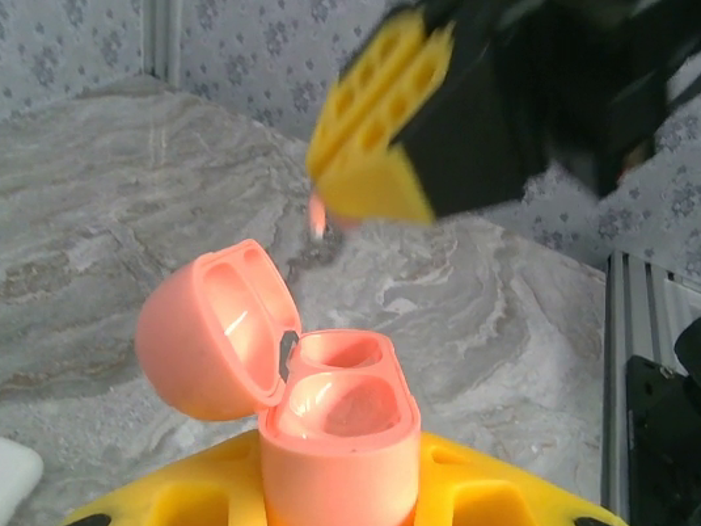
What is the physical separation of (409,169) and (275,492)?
11.4cm

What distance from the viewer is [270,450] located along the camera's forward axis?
0.202 ft

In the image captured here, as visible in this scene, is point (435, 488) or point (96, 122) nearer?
point (435, 488)

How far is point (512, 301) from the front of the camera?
55.4cm

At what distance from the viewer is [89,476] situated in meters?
0.31

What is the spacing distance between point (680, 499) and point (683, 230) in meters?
0.38

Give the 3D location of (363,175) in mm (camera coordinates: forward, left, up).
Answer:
(165, -4, 28)

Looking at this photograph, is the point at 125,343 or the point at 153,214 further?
the point at 153,214

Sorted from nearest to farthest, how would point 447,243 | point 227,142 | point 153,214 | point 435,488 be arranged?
point 435,488
point 153,214
point 447,243
point 227,142

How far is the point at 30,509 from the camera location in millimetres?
286

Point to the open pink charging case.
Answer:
(340, 429)

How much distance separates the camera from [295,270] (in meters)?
0.51

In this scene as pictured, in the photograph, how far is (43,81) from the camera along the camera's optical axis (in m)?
0.64

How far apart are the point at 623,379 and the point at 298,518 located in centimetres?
52.1

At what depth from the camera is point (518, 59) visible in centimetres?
15.0

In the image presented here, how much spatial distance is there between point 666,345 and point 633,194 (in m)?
0.20

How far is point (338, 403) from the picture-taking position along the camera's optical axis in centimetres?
7.0

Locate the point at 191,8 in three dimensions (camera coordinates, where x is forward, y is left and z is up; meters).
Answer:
(0.757, 0.236, 0.378)
